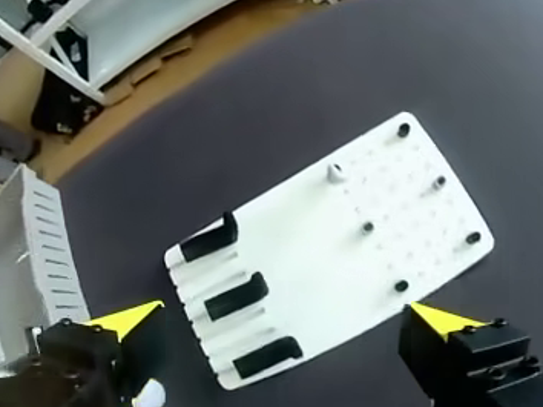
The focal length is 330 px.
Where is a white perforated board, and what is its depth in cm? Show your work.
Position in the image: (332, 274)
Endpoints: (283, 183), (368, 329)
Size in the image = √((368 - 283)² + (329 - 183)²) = 169 px
Actual size ≈ 16.1 cm
Depth = focal length × actual size / size in the image = 330 × 16.1 / 169 = 31.4 cm
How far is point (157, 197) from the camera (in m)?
0.35
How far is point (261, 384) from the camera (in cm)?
27.8
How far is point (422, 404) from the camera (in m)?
0.24
